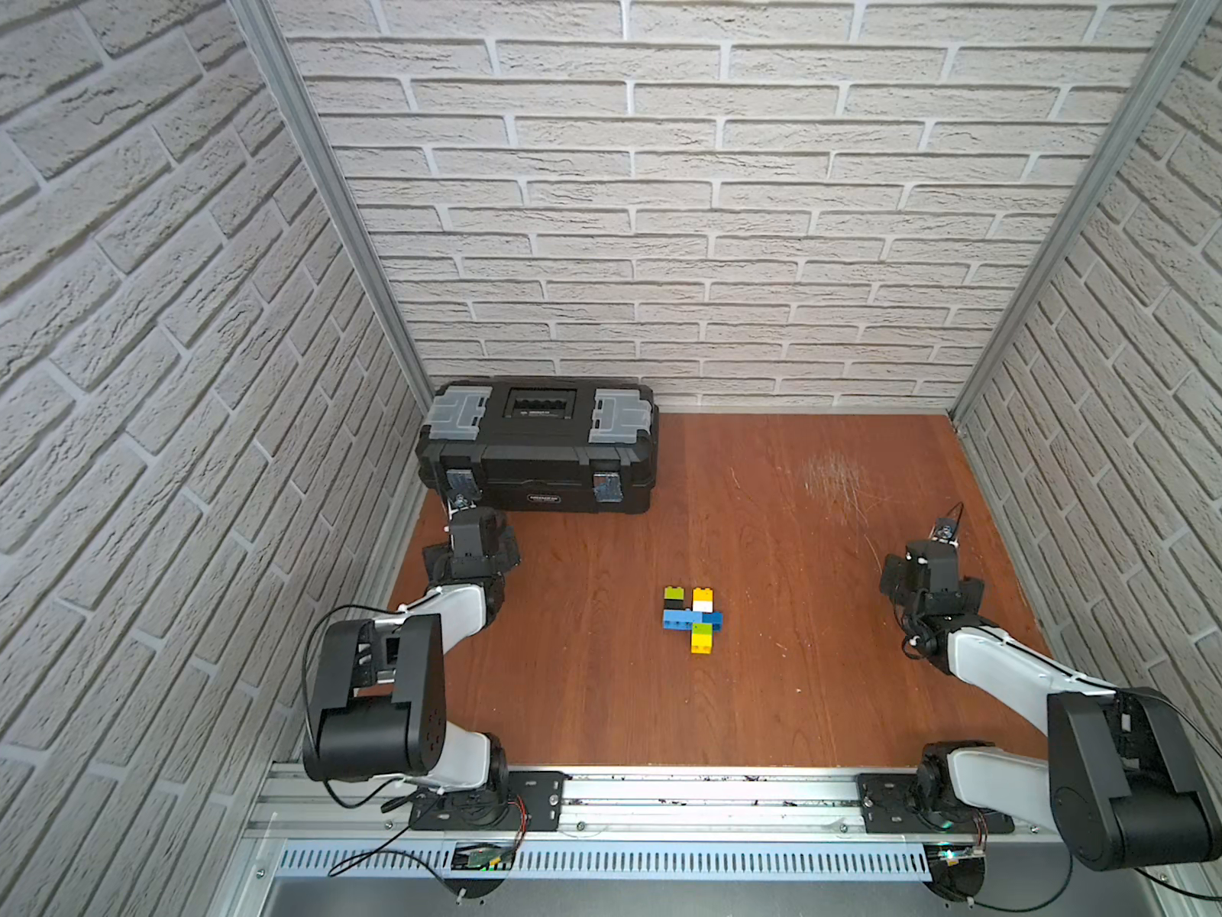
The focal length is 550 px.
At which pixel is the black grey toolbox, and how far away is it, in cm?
(486, 445), 92.1 cm
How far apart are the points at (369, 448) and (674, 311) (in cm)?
62.7
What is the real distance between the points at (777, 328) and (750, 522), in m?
0.39
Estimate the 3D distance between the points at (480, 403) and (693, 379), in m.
0.46
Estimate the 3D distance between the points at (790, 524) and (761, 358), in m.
0.36
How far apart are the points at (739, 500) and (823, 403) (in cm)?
35.1
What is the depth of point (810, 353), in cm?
116.0
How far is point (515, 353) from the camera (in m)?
1.16
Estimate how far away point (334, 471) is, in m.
0.91
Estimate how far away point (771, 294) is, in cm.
105.4
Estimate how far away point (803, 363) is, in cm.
118.5
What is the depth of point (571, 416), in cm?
97.5
